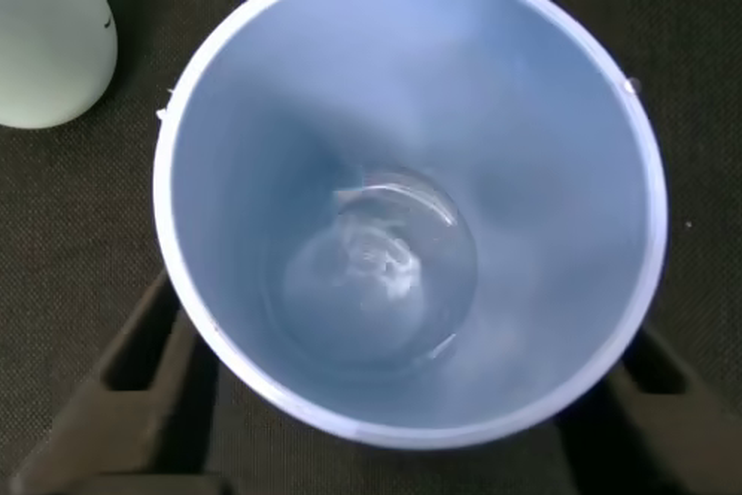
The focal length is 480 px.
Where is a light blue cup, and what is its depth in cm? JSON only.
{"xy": [408, 191], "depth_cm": 13.6}
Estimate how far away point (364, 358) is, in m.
0.135
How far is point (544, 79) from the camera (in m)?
0.083
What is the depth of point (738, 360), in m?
0.154
